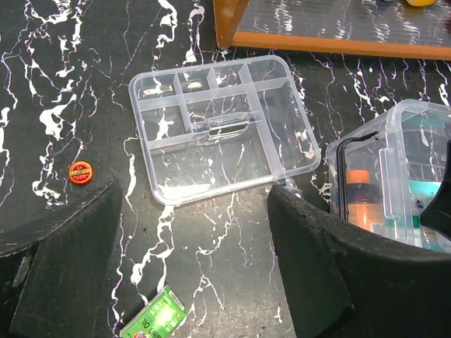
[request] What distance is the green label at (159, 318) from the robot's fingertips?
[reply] approx 19.8 cm
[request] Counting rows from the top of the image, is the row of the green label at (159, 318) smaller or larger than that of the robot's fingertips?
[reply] The row number is larger for the green label at (159, 318).
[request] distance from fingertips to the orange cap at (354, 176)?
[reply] It's 27.2 cm.
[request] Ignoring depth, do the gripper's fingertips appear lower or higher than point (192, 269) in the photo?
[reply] The gripper's fingertips are higher in the photo.
